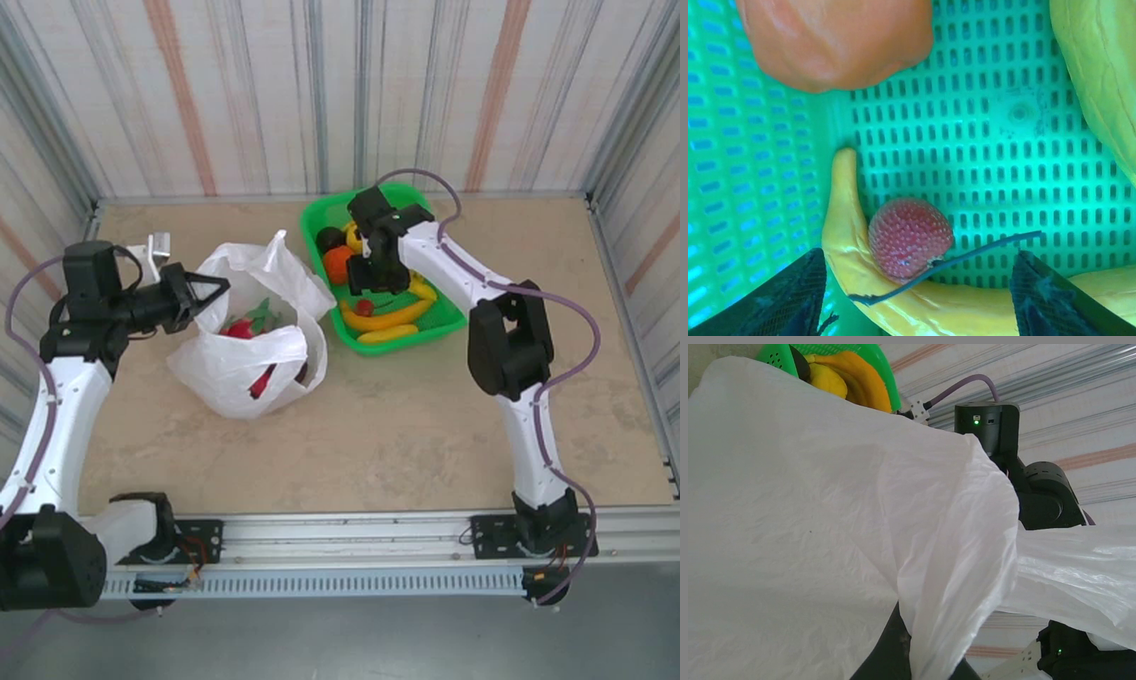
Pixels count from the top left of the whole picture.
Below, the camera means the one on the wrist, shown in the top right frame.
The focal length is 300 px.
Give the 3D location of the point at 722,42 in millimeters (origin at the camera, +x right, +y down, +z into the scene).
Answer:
(-66, -44, 105)

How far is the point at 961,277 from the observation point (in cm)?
16.5

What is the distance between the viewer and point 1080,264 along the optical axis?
0.501 ft

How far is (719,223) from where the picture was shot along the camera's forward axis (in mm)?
105

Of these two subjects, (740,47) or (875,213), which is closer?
(740,47)

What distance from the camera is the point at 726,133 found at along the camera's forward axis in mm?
107

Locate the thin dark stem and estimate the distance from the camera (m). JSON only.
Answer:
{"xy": [981, 251], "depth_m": 0.156}

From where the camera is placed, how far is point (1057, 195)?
14.8cm

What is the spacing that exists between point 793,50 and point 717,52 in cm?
2.8

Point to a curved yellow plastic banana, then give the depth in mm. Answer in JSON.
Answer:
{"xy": [839, 220], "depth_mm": 150}

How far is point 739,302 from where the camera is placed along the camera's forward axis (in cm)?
6.5

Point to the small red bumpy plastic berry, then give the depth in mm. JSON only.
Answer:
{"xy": [908, 236], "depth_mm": 138}

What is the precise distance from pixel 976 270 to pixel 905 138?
8.1cm

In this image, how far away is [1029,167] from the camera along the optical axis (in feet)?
0.488

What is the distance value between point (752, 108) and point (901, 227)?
3.13 inches

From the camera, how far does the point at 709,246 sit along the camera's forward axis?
0.333 ft

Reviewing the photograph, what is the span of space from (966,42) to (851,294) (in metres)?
0.133

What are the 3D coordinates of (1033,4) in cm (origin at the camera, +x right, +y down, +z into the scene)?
(5.6, -7.5, 13.5)

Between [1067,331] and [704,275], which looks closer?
[1067,331]

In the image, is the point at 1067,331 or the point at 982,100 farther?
the point at 982,100
